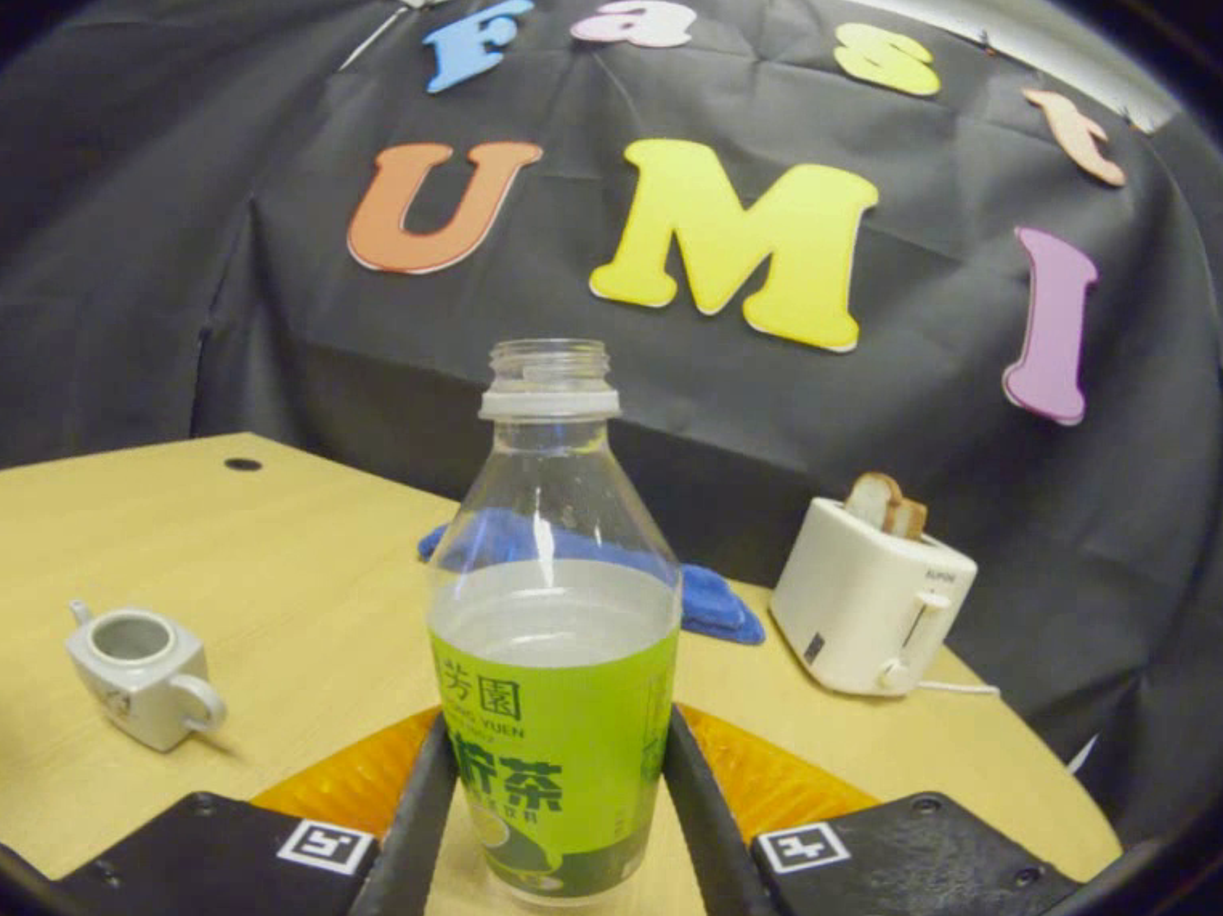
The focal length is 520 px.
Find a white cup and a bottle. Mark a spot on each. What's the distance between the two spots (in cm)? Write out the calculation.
White cup: pixel (153, 658), depth ≈ 16.9 cm
Bottle: pixel (552, 565), depth ≈ 10.3 cm
Offset across the image ≈ 20.6 cm
Depth offset = 16.9 − 10.3 = 6.6 cm
Distance = √(offset across the image² + depth offset²) = √(20.6² + 6.6²) = 21.6 cm
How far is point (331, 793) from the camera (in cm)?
8.2
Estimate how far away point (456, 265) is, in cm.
73.1
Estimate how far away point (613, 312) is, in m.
0.66
